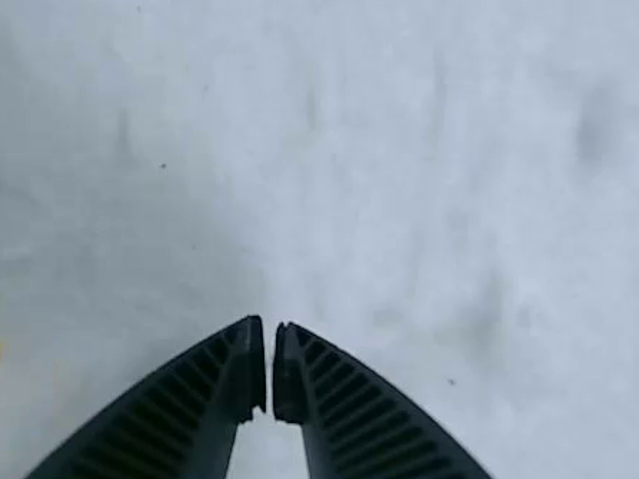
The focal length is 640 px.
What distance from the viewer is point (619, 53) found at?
13.6 cm

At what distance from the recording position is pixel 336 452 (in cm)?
9.4

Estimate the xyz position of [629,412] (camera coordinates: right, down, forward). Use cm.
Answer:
(6.9, 3.9, 14.7)

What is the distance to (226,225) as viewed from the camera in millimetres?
131

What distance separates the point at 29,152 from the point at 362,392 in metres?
0.078

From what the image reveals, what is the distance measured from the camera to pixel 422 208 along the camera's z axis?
13.5 centimetres

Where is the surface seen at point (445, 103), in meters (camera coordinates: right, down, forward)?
(0.026, -0.028, 0.133)

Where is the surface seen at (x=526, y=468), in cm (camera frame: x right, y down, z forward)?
(4.6, 5.1, 14.5)

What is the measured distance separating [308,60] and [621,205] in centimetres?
7.3

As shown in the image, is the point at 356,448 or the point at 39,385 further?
the point at 39,385

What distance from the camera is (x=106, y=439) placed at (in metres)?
0.095

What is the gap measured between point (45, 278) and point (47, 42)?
4.6cm

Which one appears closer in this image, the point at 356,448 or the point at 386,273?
the point at 356,448

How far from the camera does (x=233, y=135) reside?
5.05 inches

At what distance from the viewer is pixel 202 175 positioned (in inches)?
5.06

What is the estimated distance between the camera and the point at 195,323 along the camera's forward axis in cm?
13.2

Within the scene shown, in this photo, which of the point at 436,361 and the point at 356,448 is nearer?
the point at 356,448

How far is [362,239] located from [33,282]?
2.64 inches

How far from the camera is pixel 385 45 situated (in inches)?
5.11

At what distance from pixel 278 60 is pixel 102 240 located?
0.050 metres
